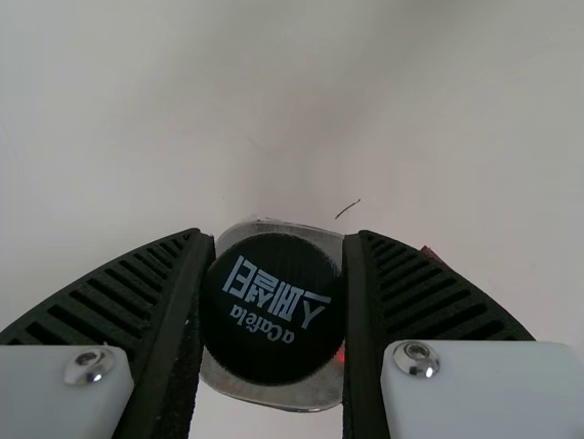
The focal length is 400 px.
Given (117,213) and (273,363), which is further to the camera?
(117,213)

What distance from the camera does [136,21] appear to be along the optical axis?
0.307 metres

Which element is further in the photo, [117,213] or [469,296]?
[117,213]

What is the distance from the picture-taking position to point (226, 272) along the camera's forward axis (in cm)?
10.6

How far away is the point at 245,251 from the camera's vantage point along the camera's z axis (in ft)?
0.352

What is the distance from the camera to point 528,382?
6.3cm

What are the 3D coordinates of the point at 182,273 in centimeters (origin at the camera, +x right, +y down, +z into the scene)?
(-2.8, 1.4, 10.3)

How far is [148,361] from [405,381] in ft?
0.154

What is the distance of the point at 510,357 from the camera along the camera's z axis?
0.220 feet

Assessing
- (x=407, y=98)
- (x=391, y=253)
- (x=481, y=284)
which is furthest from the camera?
(x=407, y=98)

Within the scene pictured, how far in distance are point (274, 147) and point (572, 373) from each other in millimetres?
243

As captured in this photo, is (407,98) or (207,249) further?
(407,98)

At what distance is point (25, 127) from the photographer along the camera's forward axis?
11.25 inches

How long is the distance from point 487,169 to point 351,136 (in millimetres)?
102

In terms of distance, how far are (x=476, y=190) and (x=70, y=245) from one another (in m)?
0.283

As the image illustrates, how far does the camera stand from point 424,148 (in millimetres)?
289

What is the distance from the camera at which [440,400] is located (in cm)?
6.1

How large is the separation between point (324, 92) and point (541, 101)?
17.1 centimetres

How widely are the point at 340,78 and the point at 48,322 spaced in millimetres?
267

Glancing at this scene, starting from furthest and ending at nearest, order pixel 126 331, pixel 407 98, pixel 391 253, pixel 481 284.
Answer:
1. pixel 407 98
2. pixel 481 284
3. pixel 391 253
4. pixel 126 331

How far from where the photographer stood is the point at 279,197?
0.279 m

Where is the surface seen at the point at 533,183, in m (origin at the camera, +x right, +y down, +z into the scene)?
(0.178, -0.027, 0.285)

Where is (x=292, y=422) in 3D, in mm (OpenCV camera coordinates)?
(1, 124, 248)
